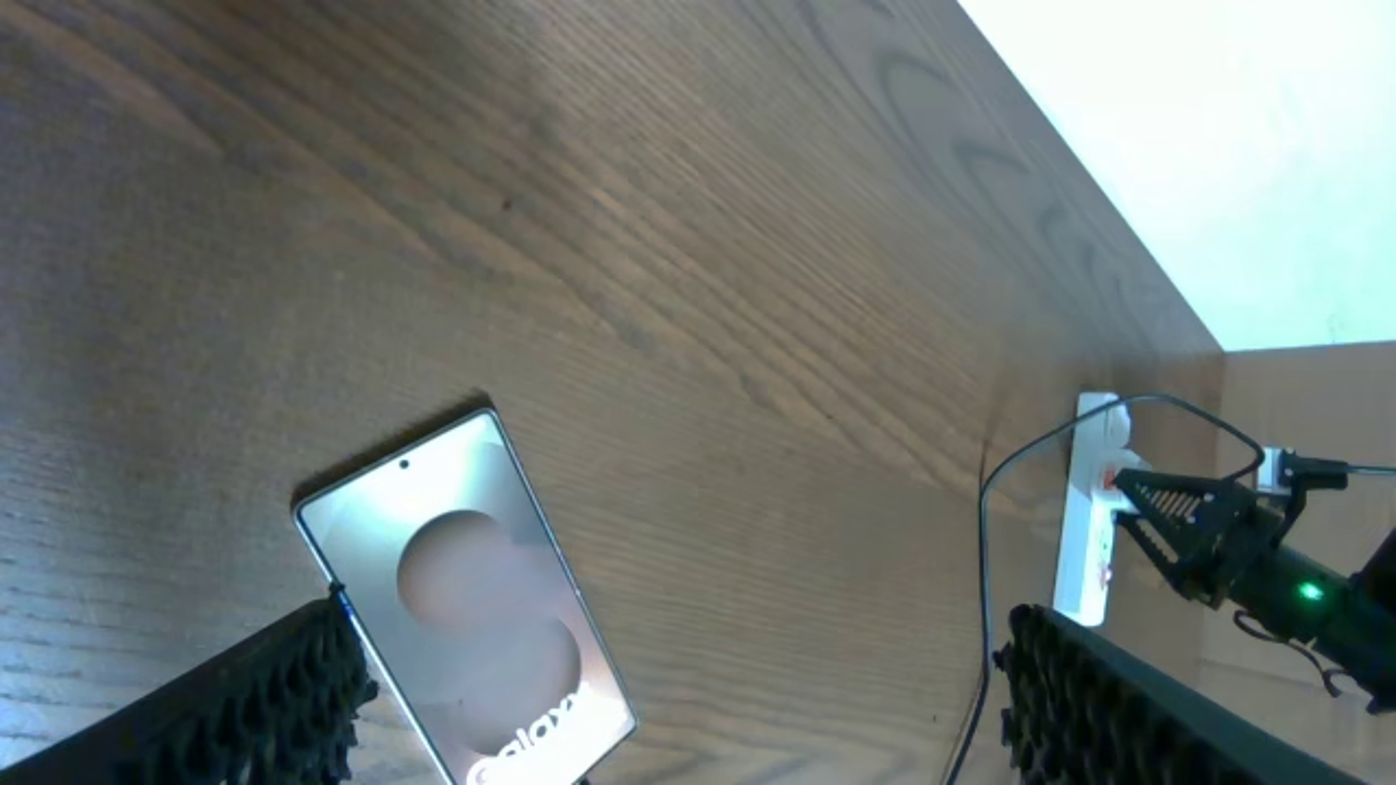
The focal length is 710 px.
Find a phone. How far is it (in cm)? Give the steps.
Position in the image: (428, 533)
Edge pixels: (382, 669), (570, 572)
Apparent size = √((570 − 382)² + (669 − 572)²) = 212 px
True size ≈ 7.7 cm
Distance from the camera = focal length × true size ÷ apparent size = 710 × 7.7 ÷ 212 = 25.8 cm
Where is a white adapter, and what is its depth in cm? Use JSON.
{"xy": [1102, 456], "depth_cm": 60.9}
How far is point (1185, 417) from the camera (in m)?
0.860
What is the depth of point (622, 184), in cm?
32.7
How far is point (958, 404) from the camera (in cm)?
51.7
